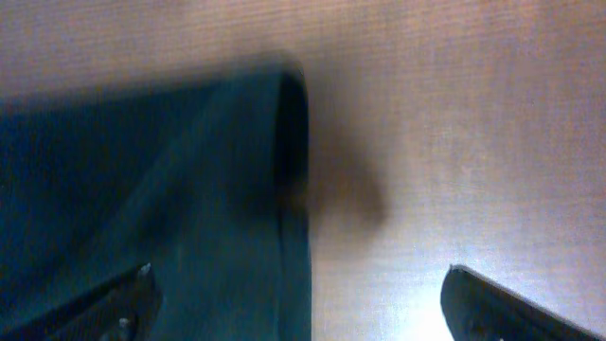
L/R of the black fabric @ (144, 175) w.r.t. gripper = Left
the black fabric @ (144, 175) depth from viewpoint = 5 in
